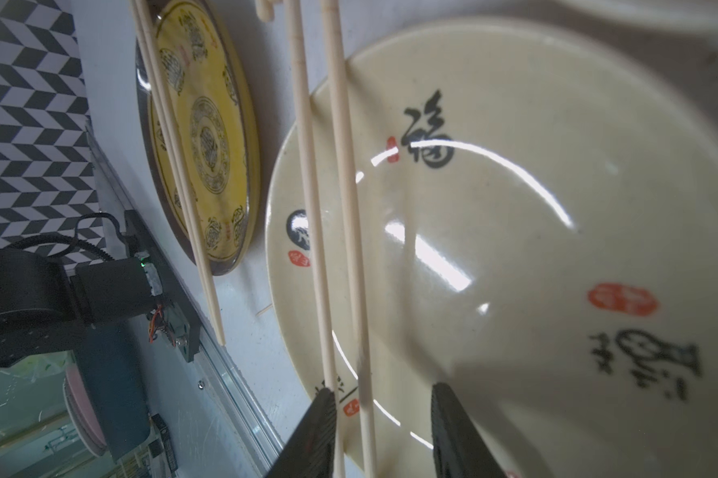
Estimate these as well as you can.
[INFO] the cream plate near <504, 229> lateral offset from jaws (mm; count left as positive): -36
